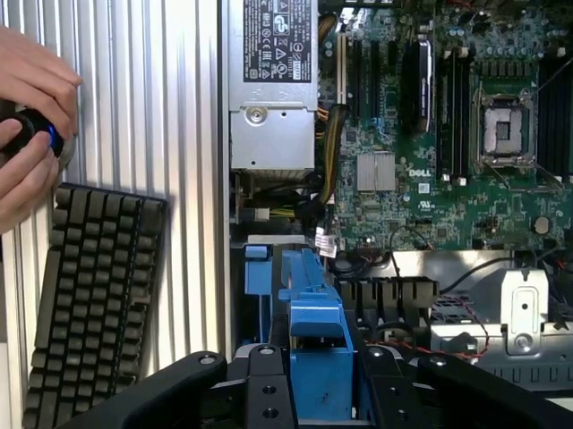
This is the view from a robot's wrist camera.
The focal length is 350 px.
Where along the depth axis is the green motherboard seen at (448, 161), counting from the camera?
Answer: 39.7 cm.
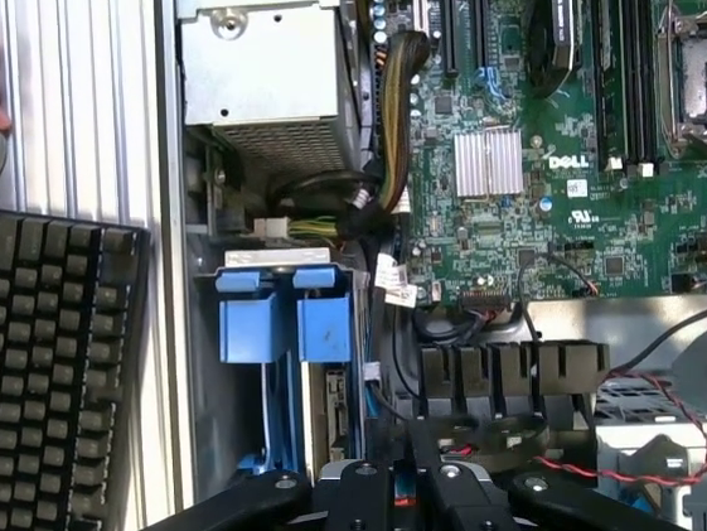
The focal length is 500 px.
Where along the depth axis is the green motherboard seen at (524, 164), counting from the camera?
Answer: 33.9 cm.
